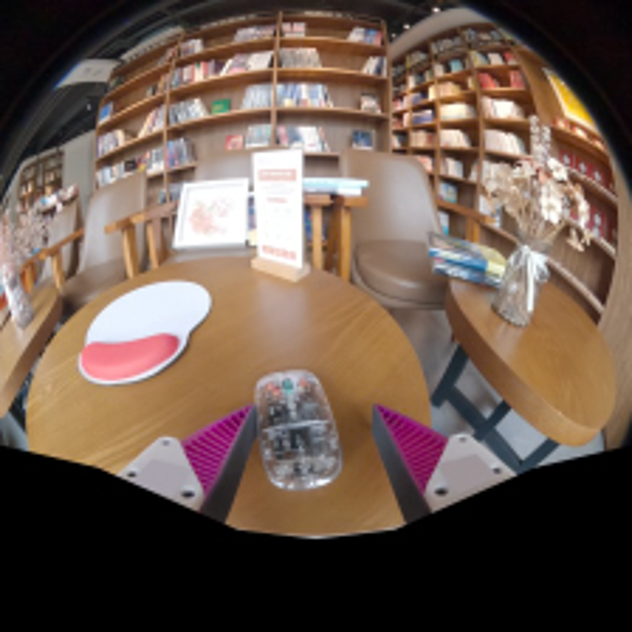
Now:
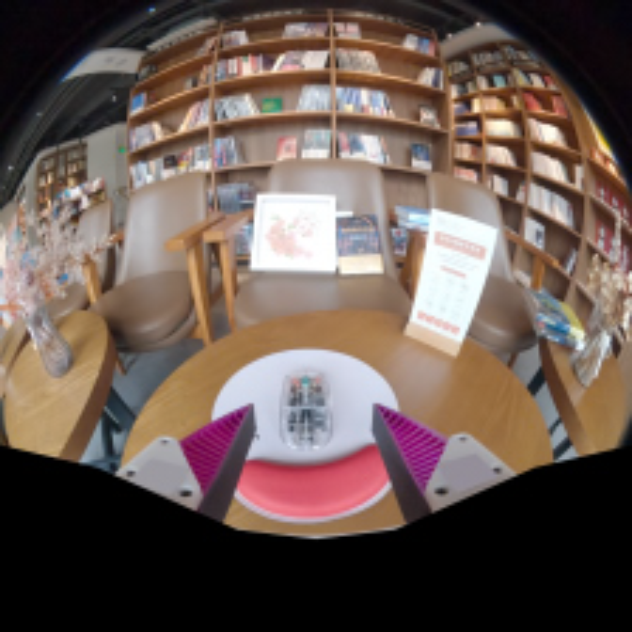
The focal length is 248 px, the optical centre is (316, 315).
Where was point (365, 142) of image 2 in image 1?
[303, 133]
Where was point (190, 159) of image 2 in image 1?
[147, 162]
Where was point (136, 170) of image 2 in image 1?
[102, 175]
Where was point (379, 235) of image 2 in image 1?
hidden
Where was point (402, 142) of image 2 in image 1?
[343, 131]
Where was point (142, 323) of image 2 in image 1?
[86, 294]
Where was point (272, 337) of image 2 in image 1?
[150, 278]
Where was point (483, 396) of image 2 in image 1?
[310, 310]
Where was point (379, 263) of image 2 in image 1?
hidden
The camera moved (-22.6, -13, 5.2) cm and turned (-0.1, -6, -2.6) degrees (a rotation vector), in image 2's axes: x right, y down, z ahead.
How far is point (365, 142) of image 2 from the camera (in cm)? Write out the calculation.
Match in image 1: (303, 133)
Lens distortion: too large to triangulate
Depth by eye ≈ 140.4 cm
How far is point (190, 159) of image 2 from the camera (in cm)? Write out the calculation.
Match in image 1: (147, 162)
Lens distortion: too large to triangulate
Depth by eye ≈ 151.9 cm
